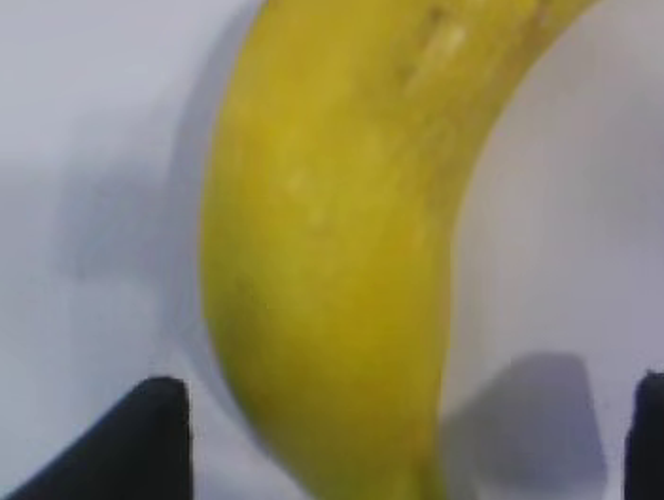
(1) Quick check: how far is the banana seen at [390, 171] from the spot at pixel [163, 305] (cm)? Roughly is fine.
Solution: Around 6 cm.
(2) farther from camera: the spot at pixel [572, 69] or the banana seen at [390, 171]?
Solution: I'd go with the spot at pixel [572, 69].
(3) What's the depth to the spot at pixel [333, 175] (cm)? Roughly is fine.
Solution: I'd say 11 cm.
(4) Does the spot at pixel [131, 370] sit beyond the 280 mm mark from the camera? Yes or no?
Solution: no
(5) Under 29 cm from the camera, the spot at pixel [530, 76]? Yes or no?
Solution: yes
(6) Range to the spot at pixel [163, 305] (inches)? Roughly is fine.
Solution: 6 in from the camera.
